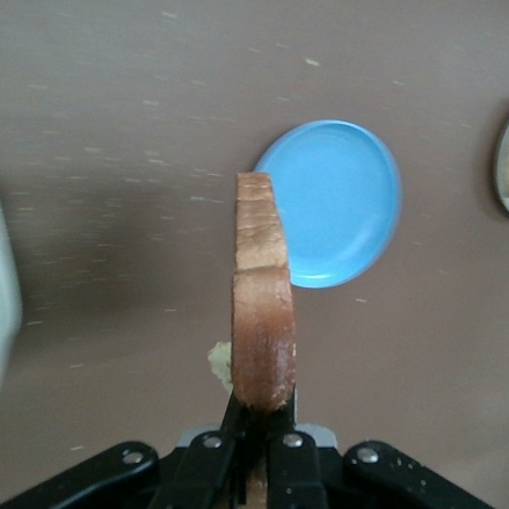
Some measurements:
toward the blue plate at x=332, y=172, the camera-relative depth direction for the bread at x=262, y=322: farther
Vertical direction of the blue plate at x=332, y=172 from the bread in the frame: up
